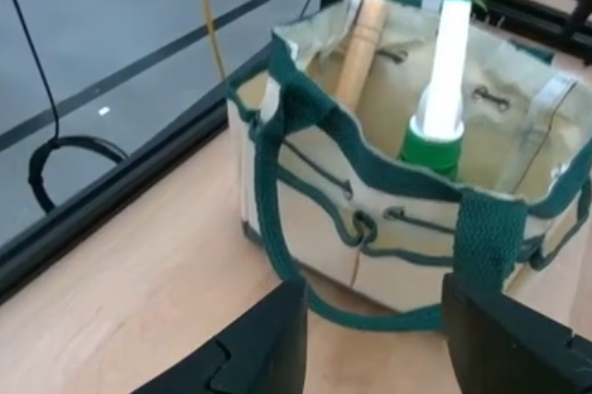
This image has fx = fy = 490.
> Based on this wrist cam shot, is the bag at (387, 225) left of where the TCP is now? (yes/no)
no
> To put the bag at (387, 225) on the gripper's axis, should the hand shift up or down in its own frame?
down
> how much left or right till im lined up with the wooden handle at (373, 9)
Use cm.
1.9 cm to the right
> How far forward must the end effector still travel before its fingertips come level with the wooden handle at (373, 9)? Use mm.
227 mm
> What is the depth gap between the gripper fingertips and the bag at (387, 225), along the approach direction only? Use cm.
10.7 cm
